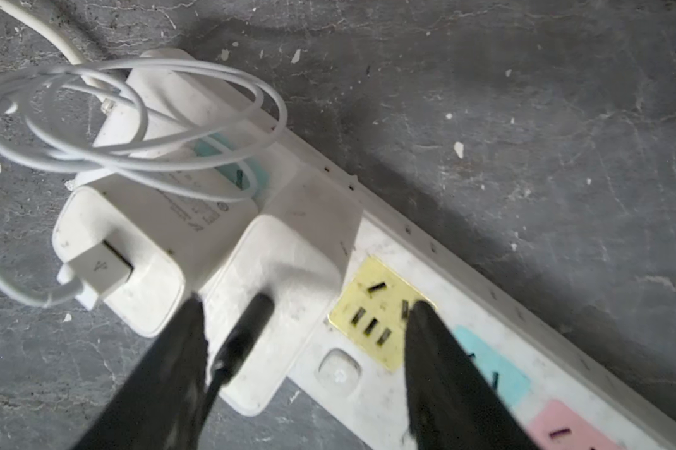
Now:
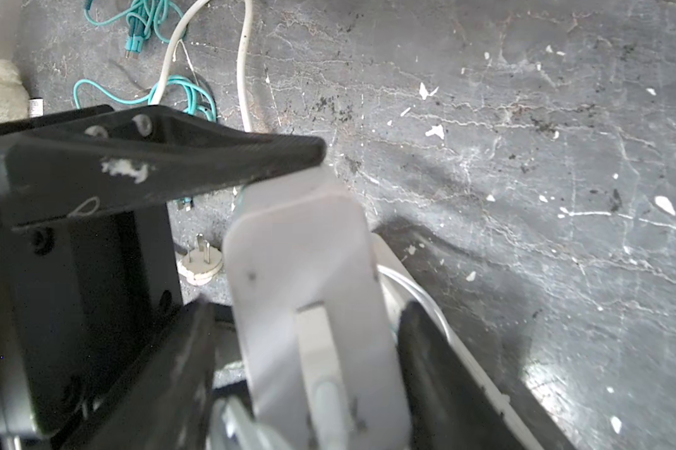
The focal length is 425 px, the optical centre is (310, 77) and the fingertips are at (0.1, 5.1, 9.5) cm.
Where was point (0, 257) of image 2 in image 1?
out of view
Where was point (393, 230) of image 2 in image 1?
[199, 38]
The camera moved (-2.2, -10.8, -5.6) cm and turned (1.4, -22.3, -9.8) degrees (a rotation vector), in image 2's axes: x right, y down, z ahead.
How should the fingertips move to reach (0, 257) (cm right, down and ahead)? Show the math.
In image 1: out of view, so can't triangulate
Depth ≈ 9.8 cm
Right of the camera ≈ -7.2 cm
Down from the camera ≈ 3.9 cm
Offset = (right, down, depth) − fingertips = (-7.2, 3.9, 9.8) − (0.1, 5.1, 9.5) = (-7.3, -1.2, 0.3) cm
Is that point where the fingertips would close? no
